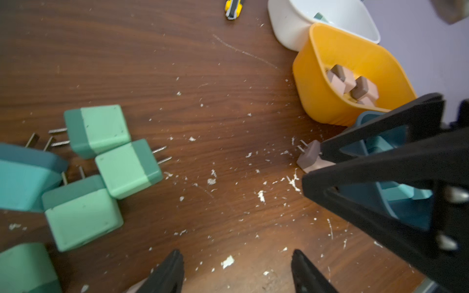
Question: Measure the gap from the fingertips to the teal box located at (96, 125). Round it.
Answer: 17 cm.

Question: Exercise: find the lateral displacement from the fingertips to the teal plug located at (127, 166). Round it.
Answer: 10 cm to the left.

Question: What is the remaining forward travel for the fingers to reach the teal plug located at (127, 166)? Round it.
Answer: 7 cm.

